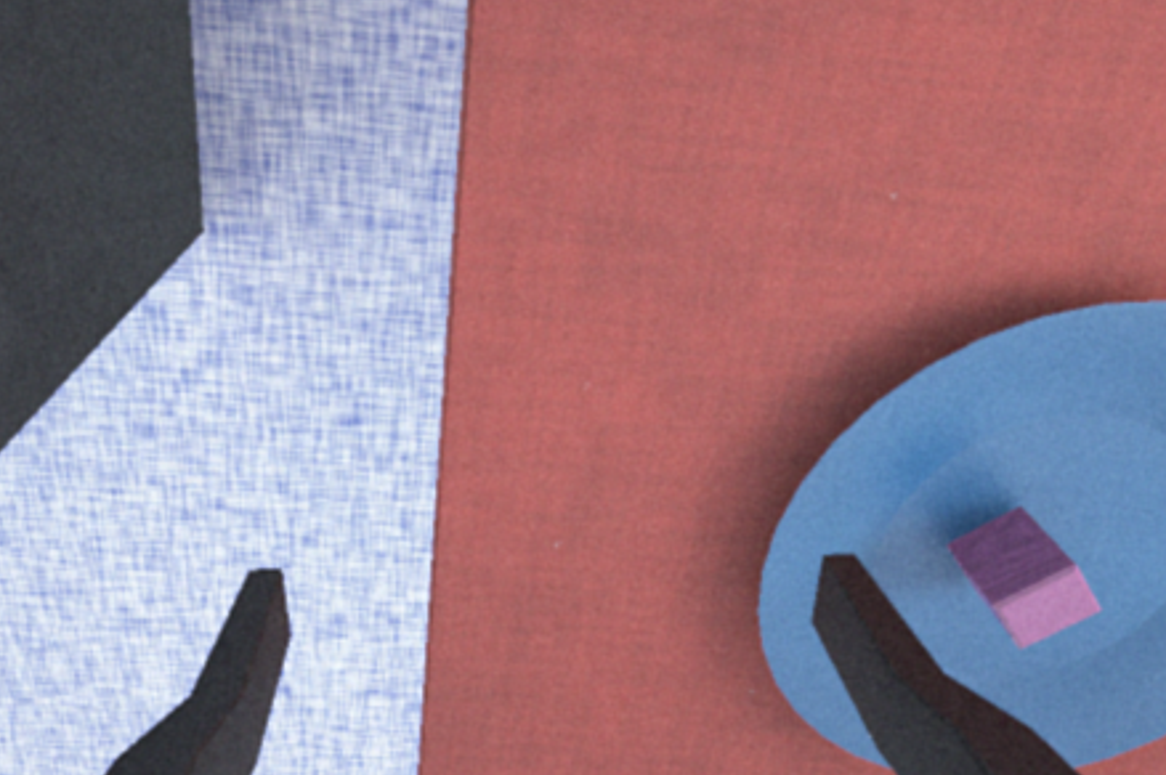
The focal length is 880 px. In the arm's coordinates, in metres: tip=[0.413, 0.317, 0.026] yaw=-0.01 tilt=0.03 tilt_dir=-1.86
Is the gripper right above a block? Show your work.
Block: at (1023, 577)
Going straight down, the gripper lands at: (525, 339)
Error right in the image ≈ 0.152 m
Error up in the image ≈ -0.067 m
Image right, in the arm's axes = (cos(yaw), sin(yaw)) = (cos(-0.01), sin(-0.01)) = (1.000, -0.010)
Image up, in the arm's axes = (-sin(yaw), cos(yaw)) = (0.010, 1.000)
Move = error right × image right + error up × image up = 0.152 × (1.000, -0.010) + (-0.067) × (0.010, 1.000) = (0.151, -0.069) m
New position = tip + move = (0.413, 0.317) + (0.151, -0.069) = (0.564, 0.248) m
Distance to move = √(0.151² + (-0.069)²) = 0.166 m
Lined up (within 0.02 m)? 0.166 ≥ 0.02, so no
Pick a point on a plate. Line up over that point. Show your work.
Plate: at (1130, 479)
Going straight down, the gripper lands at: (525, 339)
Error right in the image ≈ 0.198 m
Error up in the image ≈ -0.051 m
Image right, in the arm's axes = (cos(yaw), sin(yaw)) = (cos(-0.01), sin(-0.01)) = (1.000, -0.010)
Image up, in the arm's axes = (-sin(yaw), cos(yaw)) = (0.010, 1.000)
Move = error right × image right + error up × image up = 0.198 × (1.000, -0.010) + (-0.051) × (0.010, 1.000) = (0.197, -0.053) m
New position = tip + move = (0.413, 0.317) + (0.197, -0.053) = (0.610, 0.264) m
Distance to move = √(0.197² + (-0.053)²) = 0.204 m
Lined up before moving (within 0.02 m)? 0.204 ≥ 0.02, so no
